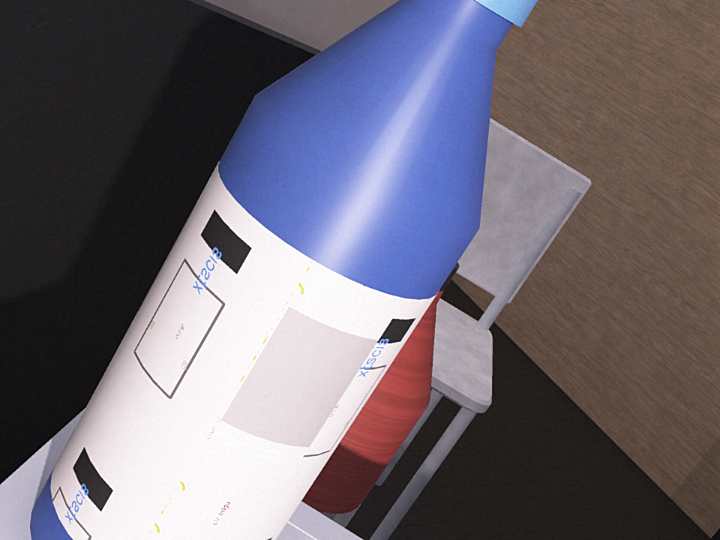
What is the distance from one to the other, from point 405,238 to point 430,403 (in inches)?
77.26

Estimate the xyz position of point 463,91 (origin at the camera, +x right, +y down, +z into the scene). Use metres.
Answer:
(0.024, -0.042, 0.225)

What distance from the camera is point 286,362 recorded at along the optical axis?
9.10 inches

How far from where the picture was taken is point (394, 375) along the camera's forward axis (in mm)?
524

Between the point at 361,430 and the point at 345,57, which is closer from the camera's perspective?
the point at 345,57

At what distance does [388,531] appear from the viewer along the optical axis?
1.829 meters

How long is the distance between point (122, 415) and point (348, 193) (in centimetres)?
8.6

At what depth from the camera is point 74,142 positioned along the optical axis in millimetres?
592

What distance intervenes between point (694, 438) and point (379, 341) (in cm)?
315.3

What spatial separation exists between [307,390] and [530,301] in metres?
3.529

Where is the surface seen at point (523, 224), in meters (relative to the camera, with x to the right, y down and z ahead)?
(0.345, -0.096, 2.026)

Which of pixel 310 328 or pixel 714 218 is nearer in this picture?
pixel 310 328

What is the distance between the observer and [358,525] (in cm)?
204.5

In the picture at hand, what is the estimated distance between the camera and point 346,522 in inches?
22.51

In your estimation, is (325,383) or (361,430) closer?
(325,383)

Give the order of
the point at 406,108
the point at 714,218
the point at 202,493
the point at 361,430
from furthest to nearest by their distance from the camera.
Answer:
the point at 714,218 > the point at 361,430 > the point at 202,493 > the point at 406,108

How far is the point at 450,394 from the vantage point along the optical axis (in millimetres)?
1726

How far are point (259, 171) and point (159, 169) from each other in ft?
1.417

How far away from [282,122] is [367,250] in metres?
0.036

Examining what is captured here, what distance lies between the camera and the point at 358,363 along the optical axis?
9.39 inches

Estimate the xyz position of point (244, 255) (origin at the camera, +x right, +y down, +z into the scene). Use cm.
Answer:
(-2.7, -0.3, 22.7)

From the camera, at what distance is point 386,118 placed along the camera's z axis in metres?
0.218

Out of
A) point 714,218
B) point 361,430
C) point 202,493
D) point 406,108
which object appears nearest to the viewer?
point 406,108
